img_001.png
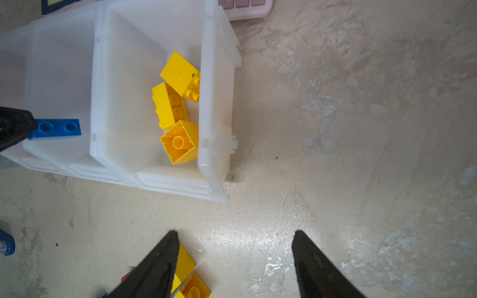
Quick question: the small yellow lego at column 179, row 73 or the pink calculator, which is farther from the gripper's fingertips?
the pink calculator

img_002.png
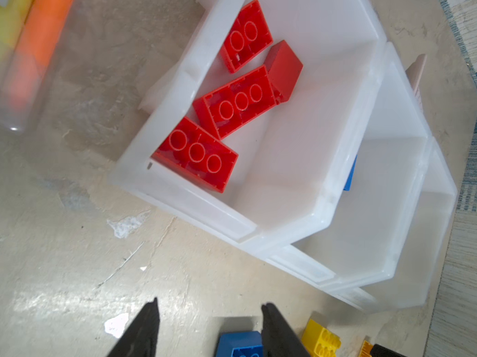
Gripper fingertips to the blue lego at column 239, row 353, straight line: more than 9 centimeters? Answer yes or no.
yes

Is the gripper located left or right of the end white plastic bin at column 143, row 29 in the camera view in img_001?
right

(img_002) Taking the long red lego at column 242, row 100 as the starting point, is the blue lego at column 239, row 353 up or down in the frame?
down

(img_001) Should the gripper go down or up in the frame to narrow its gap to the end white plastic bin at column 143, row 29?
up

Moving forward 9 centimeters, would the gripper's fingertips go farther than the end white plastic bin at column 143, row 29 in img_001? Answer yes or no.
no

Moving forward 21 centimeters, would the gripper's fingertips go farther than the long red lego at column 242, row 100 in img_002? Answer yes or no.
yes

